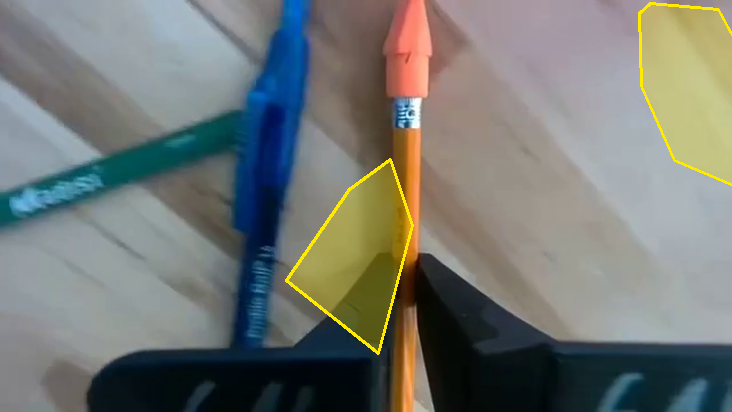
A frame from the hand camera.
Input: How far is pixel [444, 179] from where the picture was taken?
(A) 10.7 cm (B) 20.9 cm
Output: A
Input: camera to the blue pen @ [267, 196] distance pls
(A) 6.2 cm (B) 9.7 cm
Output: B
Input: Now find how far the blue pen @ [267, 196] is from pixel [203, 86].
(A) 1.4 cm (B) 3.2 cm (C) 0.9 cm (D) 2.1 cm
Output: B
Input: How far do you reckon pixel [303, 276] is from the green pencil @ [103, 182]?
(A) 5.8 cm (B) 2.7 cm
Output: A
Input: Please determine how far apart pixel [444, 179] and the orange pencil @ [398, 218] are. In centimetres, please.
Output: 1.9 cm
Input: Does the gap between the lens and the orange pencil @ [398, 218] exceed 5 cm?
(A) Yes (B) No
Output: A
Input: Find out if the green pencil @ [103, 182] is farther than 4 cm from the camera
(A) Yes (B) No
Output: A
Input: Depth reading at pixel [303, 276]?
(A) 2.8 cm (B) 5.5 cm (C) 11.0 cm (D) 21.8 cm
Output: C
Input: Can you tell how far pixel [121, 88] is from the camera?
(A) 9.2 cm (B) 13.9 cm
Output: A
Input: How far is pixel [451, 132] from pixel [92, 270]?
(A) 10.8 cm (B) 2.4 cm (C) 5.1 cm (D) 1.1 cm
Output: A
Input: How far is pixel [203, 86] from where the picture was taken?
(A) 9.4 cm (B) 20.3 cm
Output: A
